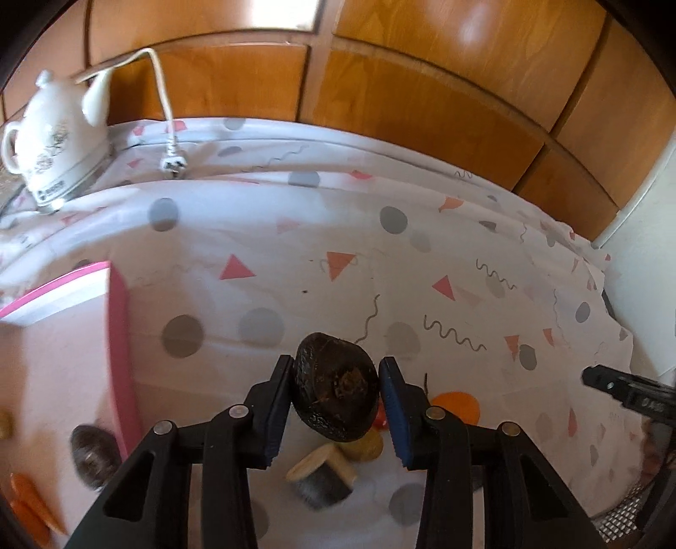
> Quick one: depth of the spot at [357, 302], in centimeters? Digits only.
19.8
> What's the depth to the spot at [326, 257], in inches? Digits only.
8.4
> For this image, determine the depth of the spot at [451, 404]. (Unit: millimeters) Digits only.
138
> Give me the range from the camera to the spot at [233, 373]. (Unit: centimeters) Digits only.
14.5
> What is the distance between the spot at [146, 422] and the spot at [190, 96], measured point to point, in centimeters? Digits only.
38.5
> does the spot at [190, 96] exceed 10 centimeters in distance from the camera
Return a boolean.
True
